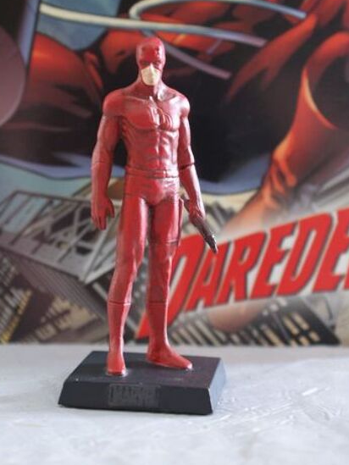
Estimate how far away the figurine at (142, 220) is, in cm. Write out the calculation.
Opposite edges: (146, 38), (170, 368)
Real span ~ 9.2 cm
Span in pixels = sqrt((170 - 146)**2 + (368 - 38)**2) = 331 px
Focal length ~ 1260 px
Distance = focal length * real span / span in pixels = 1260 * 9.2 / 331 = 35.0 cm
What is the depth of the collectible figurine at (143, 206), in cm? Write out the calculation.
Opposite edges: (145, 39), (178, 368)
Real span ~ 9.2 cm
Span in pixels = sqrt((178 - 145)**2 + (368 - 39)**2) = 331 px
Distance = focal length * real span / span in pixels = 1260 * 9.2 / 331 = 35.0 cm
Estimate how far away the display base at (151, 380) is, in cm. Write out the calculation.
Opposite edges: (66, 378), (223, 387)
Real span ~ 4.4 cm
Span in pixels = sqrt((223 - 66)**2 + (387 - 378)**2) = 157 px
Distance = focal length * real span / span in pixels = 1260 * 4.4 / 157 = 35.3 cm
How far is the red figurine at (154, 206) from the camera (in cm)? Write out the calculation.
Opposite edges: (146, 38), (180, 368)
Real span ~ 9.2 cm
Span in pixels = sqrt((180 - 146)**2 + (368 - 38)**2) = 332 px
Distance = focal length * real span / span in pixels = 1260 * 9.2 / 332 = 34.9 cm
